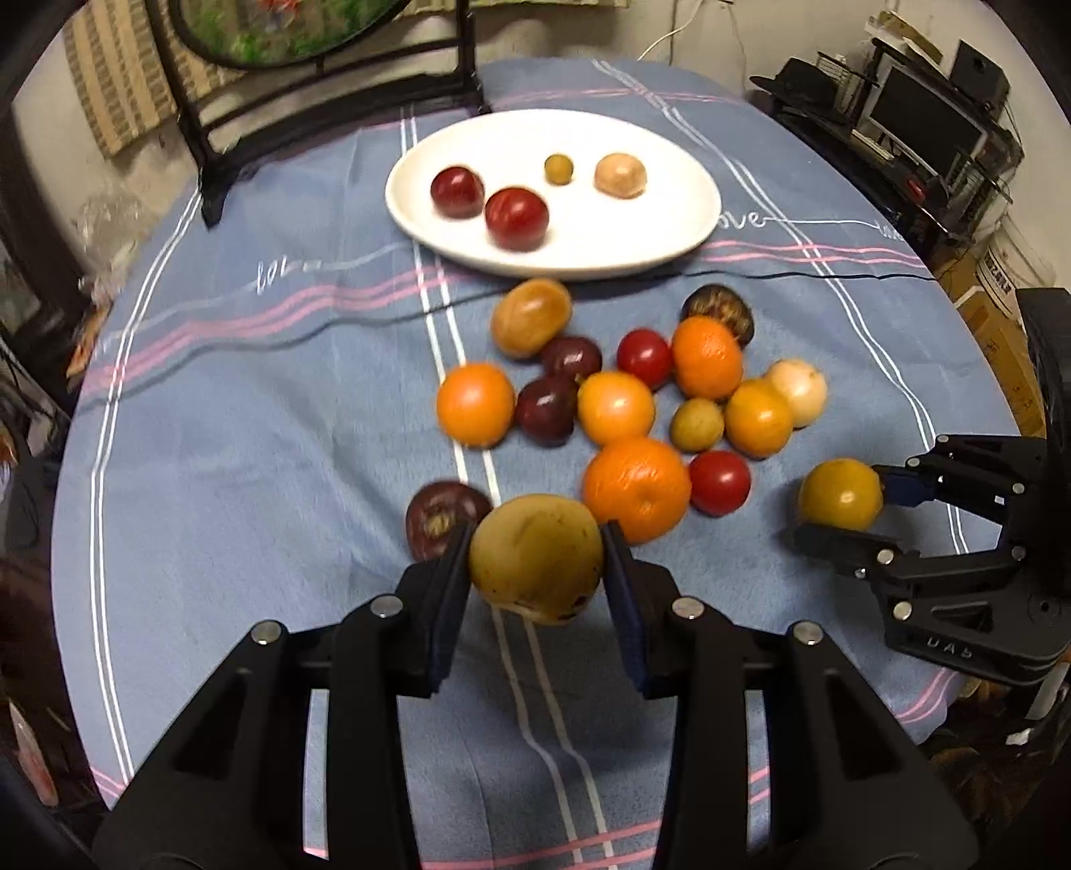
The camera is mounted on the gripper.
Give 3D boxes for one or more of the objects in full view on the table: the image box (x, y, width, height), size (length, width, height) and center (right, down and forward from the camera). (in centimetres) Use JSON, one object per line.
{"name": "dark purple fruit", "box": [515, 374, 62, 73], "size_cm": [2.9, 2.7, 1.9], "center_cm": [0.5, -1.0, 19.5]}
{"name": "brown oval fruit", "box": [491, 278, 81, 81], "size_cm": [4.2, 3.0, 3.2], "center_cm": [-0.1, -5.7, 20.9]}

